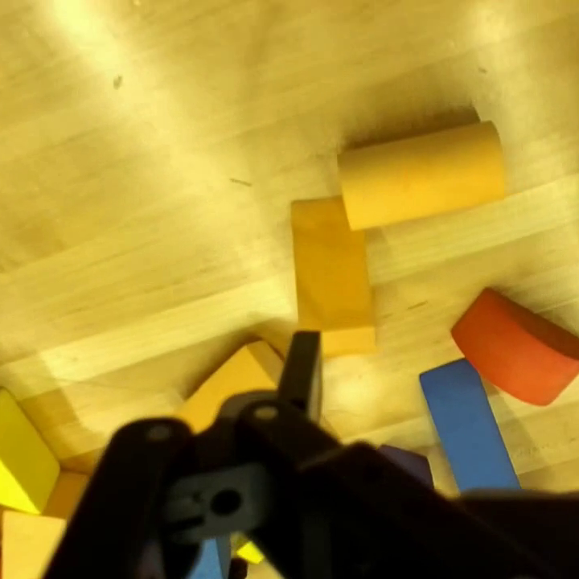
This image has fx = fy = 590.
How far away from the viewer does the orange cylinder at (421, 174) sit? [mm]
266

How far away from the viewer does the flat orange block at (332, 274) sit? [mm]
294

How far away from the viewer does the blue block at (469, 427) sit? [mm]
365

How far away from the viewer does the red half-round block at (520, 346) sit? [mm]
320

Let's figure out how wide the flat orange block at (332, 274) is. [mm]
37

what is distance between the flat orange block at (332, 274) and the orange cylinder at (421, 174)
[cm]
6.8

